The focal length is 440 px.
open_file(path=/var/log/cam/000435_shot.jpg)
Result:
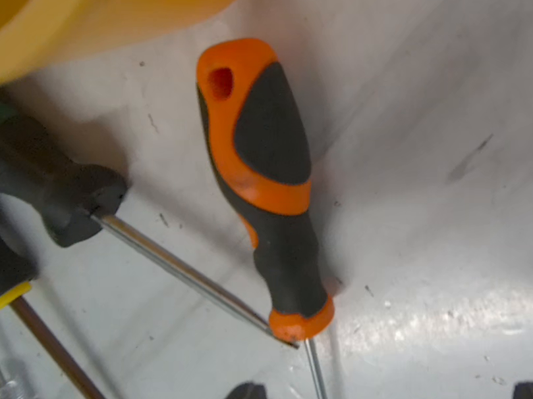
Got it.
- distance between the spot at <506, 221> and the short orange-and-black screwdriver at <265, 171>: 64 mm.
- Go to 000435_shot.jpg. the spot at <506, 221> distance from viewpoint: 107 mm.
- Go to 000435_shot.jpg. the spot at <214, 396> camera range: 182 mm.
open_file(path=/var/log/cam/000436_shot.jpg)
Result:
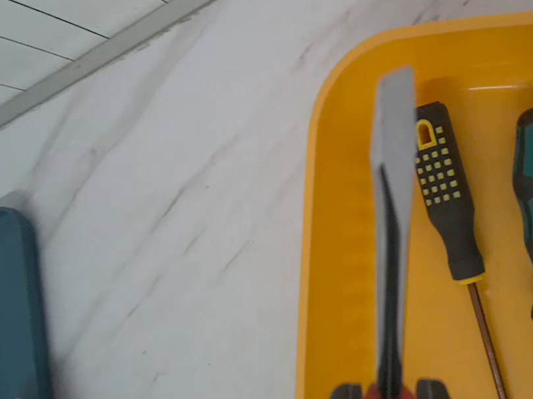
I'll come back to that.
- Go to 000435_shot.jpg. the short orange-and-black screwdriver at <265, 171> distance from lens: 110 mm.
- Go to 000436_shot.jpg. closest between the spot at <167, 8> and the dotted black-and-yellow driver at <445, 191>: The dotted black-and-yellow driver at <445, 191>.
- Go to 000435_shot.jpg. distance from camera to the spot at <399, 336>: 134 mm.
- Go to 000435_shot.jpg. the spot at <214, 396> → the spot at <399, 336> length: 79 mm.
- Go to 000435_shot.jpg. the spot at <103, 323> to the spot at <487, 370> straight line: 146 mm.
